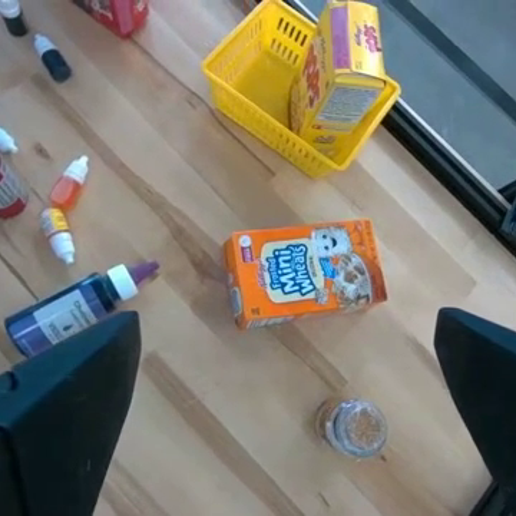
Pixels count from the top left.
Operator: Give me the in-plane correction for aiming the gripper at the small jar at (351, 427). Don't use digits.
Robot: right by six centimetres, down by eighteen centimetres
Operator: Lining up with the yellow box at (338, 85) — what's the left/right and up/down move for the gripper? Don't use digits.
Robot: right by five centimetres, up by five centimetres
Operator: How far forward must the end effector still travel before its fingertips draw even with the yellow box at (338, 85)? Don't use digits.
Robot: twenty-seven centimetres
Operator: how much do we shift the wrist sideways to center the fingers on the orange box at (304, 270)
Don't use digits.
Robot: right by three centimetres
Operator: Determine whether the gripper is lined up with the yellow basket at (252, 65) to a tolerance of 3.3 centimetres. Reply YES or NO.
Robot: NO
